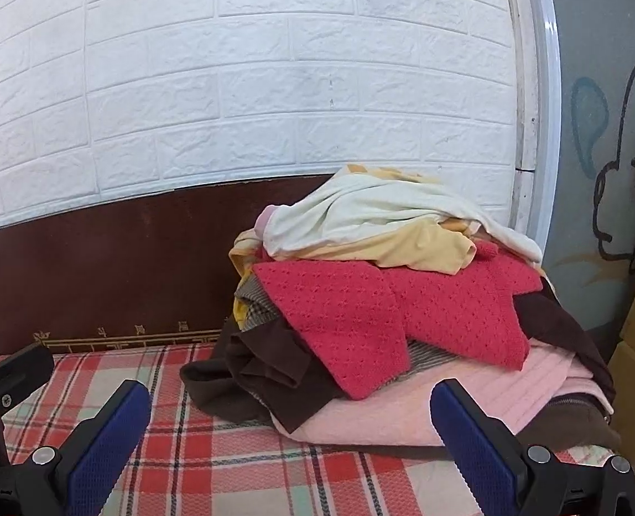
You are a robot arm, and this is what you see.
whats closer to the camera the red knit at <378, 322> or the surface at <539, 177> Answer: It's the red knit at <378, 322>.
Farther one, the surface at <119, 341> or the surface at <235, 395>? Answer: The surface at <119, 341> lies farther out.
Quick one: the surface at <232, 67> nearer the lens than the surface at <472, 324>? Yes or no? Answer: No
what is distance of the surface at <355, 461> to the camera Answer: The camera is 31.3 cm from the surface at <355, 461>.
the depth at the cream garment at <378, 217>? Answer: I'd estimate 36.3 cm.
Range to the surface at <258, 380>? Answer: 32.0 cm.
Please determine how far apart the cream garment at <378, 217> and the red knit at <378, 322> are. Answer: Straight line: 11.2 cm.
